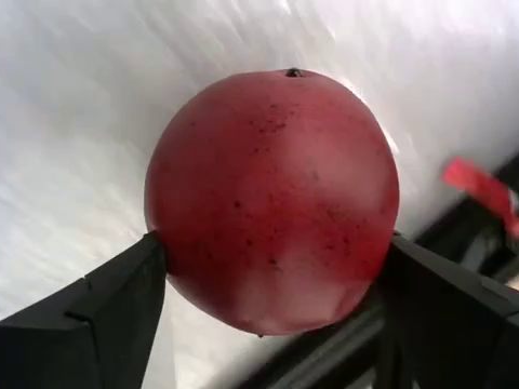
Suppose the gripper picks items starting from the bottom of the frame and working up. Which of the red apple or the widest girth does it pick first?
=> the widest girth
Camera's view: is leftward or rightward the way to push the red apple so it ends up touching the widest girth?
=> leftward
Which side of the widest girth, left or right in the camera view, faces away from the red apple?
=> left
